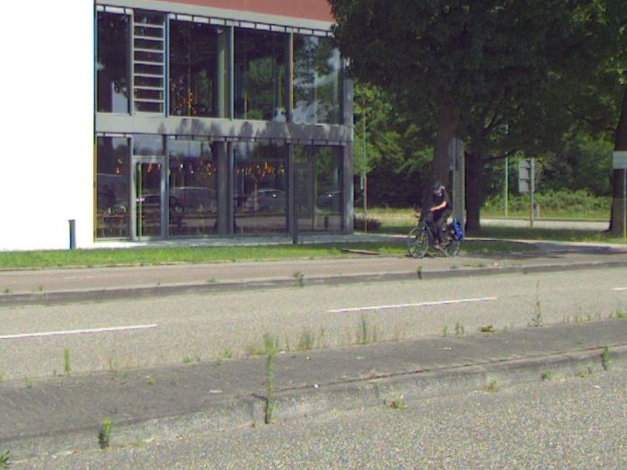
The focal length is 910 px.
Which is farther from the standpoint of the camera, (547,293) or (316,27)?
(316,27)

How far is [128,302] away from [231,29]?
2274 centimetres

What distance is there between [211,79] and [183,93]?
1.30m

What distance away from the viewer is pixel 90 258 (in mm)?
17424

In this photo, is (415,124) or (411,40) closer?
(411,40)

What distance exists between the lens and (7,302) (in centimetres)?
1274

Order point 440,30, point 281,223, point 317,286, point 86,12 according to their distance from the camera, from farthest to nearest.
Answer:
point 281,223
point 86,12
point 440,30
point 317,286

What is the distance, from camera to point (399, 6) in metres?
23.2

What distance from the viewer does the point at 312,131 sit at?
31589 mm

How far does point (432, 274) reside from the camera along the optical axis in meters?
17.8

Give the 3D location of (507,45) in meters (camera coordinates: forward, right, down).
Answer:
(23.86, 4.85, -4.66)

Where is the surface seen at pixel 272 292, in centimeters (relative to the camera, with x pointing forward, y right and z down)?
(1405, -66, 83)

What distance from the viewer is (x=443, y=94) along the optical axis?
2590cm

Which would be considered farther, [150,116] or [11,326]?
[150,116]

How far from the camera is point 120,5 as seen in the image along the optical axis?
87.4ft

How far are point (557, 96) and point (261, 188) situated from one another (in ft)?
61.4

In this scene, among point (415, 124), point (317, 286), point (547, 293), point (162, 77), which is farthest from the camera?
point (415, 124)

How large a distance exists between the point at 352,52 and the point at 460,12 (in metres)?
3.49

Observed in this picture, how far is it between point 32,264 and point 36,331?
23.1 feet

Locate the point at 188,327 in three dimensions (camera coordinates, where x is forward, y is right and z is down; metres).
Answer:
(9.80, -1.36, 0.96)

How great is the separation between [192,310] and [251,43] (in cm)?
2382

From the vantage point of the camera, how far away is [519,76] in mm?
25496

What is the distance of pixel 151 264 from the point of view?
16.9 metres
